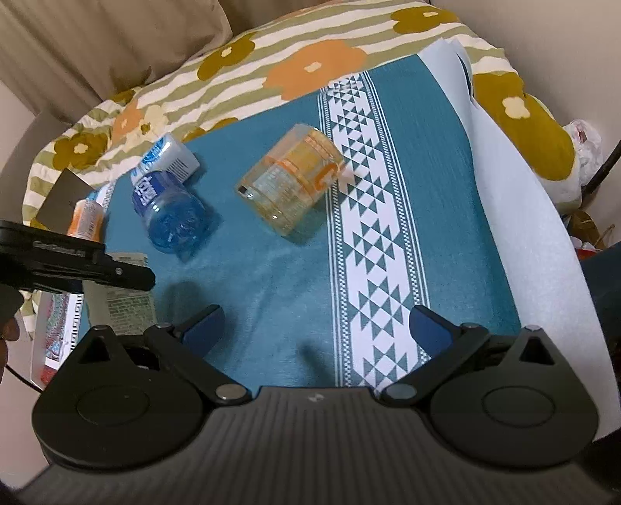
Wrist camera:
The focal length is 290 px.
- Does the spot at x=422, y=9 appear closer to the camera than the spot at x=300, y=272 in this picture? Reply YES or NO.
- NO
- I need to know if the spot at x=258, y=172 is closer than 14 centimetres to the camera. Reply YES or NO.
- NO
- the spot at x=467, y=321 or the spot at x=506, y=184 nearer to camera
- the spot at x=506, y=184
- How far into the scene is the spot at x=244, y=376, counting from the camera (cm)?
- 20.8 centimetres
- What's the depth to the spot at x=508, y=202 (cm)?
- 14.3 centimetres
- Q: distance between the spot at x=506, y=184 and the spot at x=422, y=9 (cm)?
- 89.5 centimetres
